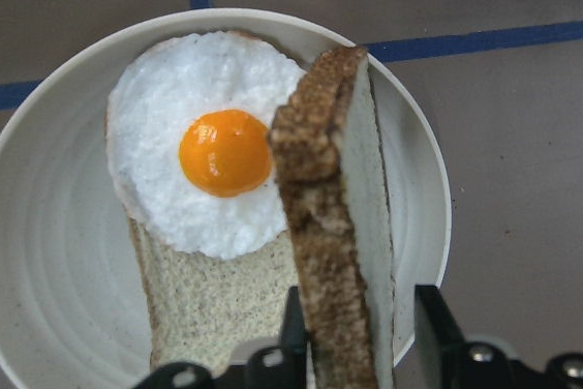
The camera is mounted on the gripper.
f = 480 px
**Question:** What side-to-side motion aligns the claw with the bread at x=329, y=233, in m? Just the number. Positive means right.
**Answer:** -0.012

